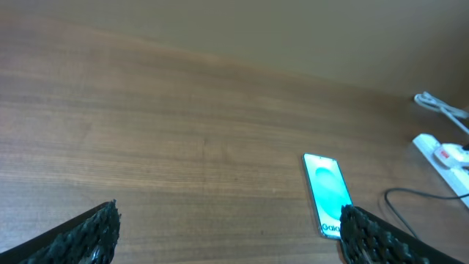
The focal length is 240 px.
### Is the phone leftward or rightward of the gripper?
Right

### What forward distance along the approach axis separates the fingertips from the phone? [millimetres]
Approximately 235 millimetres

